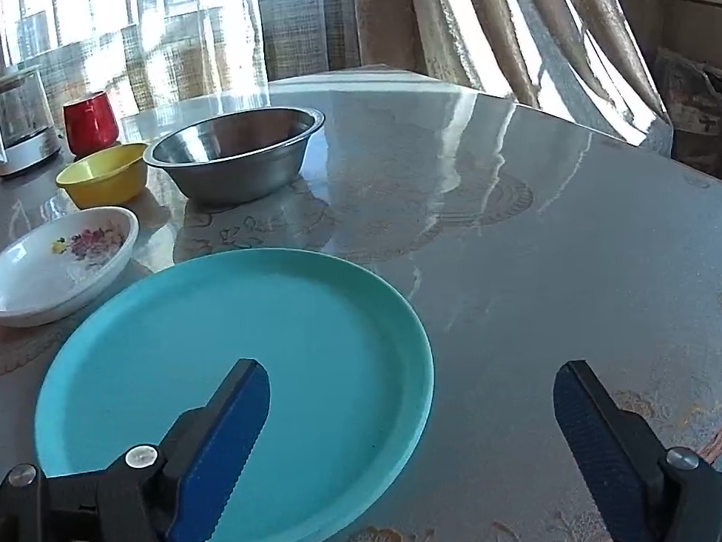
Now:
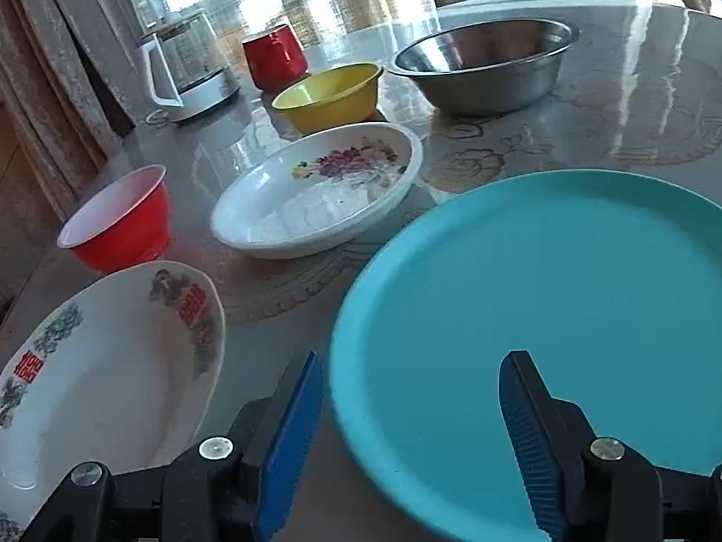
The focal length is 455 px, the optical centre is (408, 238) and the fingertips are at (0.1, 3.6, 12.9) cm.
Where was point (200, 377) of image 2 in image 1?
out of view
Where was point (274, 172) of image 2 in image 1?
[32, 247]
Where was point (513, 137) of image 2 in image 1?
[231, 229]
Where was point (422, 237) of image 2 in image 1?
[116, 311]
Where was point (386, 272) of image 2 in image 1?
[86, 341]
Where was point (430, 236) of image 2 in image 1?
[123, 310]
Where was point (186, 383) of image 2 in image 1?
out of view
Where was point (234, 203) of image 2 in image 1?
out of view
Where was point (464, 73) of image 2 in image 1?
[207, 164]
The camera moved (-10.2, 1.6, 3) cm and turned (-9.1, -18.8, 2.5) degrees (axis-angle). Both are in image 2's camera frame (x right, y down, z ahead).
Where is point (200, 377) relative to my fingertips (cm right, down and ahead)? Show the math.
Same point in image 1: out of view, so can't triangulate
Depth by eye ≈ 17.3 cm
Right of the camera ≈ -8.9 cm
Down from the camera ≈ 5.9 cm
Offset = (right, down, depth) − fingertips = (-8.9, 5.9, 17.3) − (0.1, 3.6, 12.9) = (-9.0, 2.3, 4.4) cm
Between the fingers? no
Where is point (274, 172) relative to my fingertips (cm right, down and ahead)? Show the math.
Same point in image 1: (32, 247)
Lens distortion: too large to triangulate
Depth by eye ≈ 35.5 cm
Right of the camera ≈ -10.9 cm
Down from the camera ≈ -5.4 cm
Offset = (right, down, depth) − fingertips = (-10.9, -5.4, 35.5) − (0.1, 3.6, 12.9) = (-11.0, -9.0, 22.6) cm
Between the fingers? no
